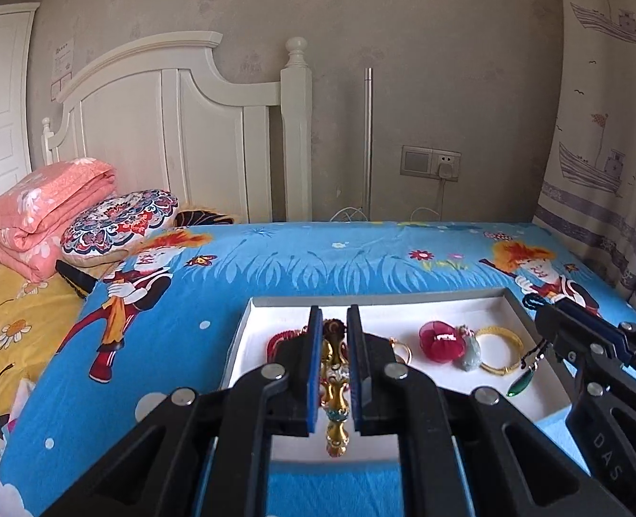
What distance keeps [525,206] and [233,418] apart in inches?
38.46

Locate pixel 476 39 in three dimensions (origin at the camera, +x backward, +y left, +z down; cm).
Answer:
(-55.2, -43.2, -60.4)

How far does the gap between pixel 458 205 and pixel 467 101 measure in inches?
12.33

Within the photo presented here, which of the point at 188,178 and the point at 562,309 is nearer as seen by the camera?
the point at 562,309

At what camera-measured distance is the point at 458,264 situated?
398 millimetres

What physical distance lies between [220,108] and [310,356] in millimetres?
878

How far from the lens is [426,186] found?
31.42 inches

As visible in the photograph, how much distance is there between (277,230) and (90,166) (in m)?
0.921

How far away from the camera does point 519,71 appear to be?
559 millimetres

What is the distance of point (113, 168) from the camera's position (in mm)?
931

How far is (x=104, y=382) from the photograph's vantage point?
0.704ft

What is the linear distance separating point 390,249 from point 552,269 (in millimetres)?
286

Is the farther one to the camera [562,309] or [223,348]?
[223,348]

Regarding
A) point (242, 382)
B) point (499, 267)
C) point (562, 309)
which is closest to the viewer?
point (242, 382)

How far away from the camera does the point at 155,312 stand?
0.312 metres

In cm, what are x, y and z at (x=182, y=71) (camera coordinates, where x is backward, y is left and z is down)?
(-72.4, 44.5, -58.5)

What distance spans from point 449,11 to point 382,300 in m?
0.813

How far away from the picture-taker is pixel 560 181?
475mm

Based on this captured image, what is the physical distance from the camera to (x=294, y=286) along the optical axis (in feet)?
1.199

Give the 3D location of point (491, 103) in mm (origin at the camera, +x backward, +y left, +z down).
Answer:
(-634, -485, -433)

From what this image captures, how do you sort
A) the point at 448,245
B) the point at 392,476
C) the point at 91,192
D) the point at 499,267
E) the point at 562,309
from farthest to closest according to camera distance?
the point at 91,192 > the point at 448,245 > the point at 499,267 > the point at 392,476 > the point at 562,309

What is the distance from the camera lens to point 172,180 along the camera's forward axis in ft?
3.003

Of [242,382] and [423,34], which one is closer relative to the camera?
[242,382]
